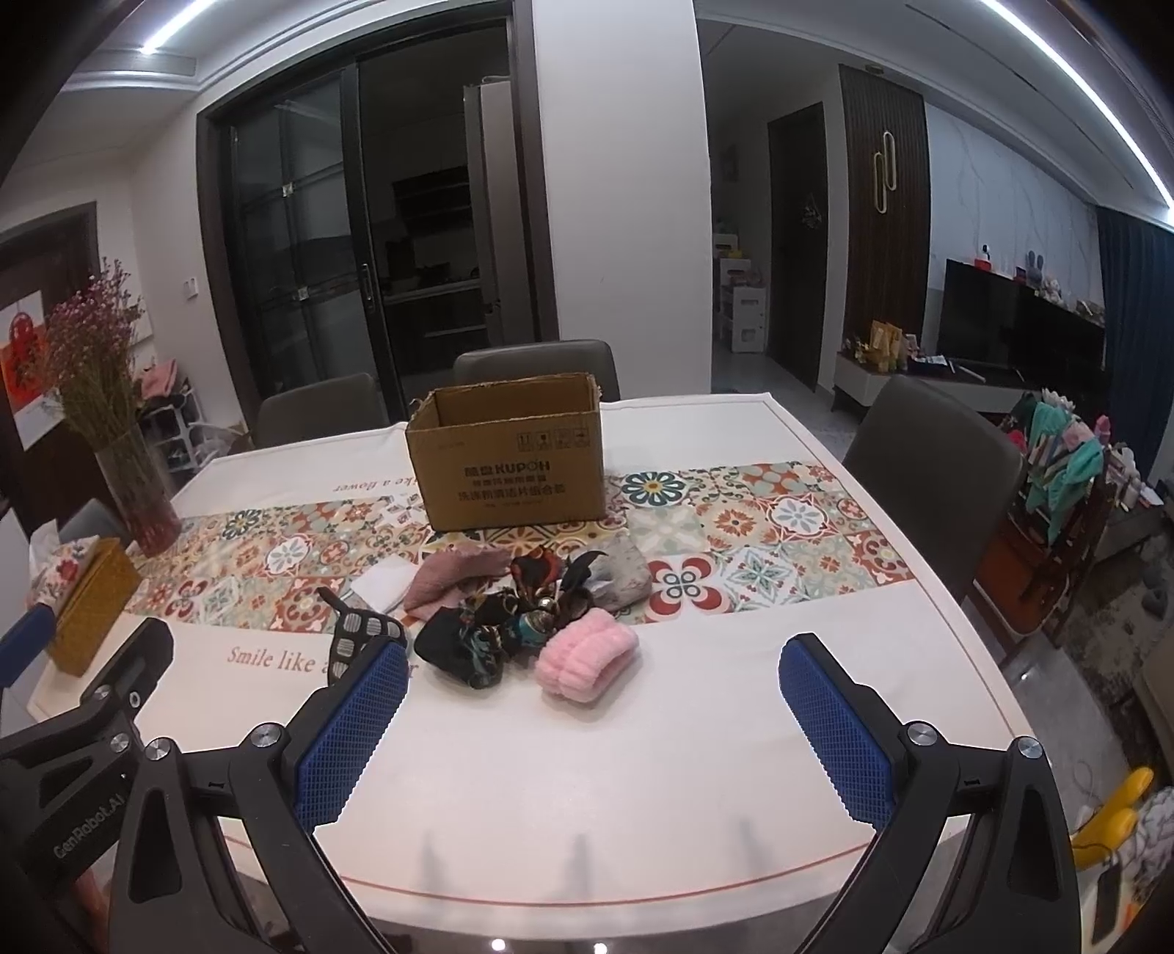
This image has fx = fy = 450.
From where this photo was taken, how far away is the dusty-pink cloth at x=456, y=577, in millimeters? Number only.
460
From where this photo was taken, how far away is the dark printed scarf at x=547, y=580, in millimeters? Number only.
457
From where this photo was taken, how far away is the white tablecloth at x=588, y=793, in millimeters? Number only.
294
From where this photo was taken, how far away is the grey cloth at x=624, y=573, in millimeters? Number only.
462
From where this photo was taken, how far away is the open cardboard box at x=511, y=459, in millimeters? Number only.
519
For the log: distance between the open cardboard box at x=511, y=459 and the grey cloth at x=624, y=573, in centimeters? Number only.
18.7
